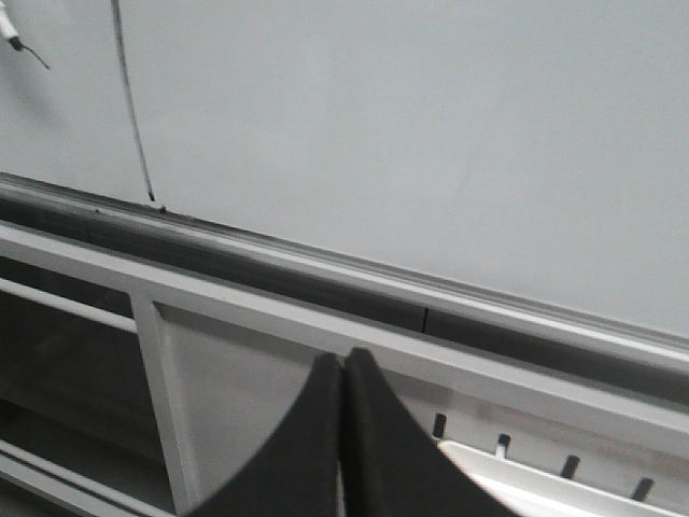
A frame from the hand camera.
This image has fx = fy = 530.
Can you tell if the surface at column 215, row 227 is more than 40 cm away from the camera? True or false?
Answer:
false
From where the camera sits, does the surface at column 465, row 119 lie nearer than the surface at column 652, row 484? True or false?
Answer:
true
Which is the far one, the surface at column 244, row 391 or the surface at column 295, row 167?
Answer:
Of the pair the surface at column 244, row 391 and the surface at column 295, row 167, the one farther out is the surface at column 244, row 391.
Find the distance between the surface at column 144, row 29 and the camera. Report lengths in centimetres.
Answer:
The picture puts the surface at column 144, row 29 at a depth of 26.9 cm.
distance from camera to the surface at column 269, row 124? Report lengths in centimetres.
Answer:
The range from the camera to the surface at column 269, row 124 is 26.9 cm.
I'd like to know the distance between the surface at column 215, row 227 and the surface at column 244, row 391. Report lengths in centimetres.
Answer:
The surface at column 215, row 227 and the surface at column 244, row 391 are 14.5 cm apart.
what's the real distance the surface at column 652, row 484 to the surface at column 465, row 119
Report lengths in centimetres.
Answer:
Straight-line distance, the surface at column 652, row 484 to the surface at column 465, row 119: 23.8 cm.
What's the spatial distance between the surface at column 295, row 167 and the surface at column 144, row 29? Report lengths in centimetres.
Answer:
Between the surface at column 295, row 167 and the surface at column 144, row 29, the distance is 10.2 cm.
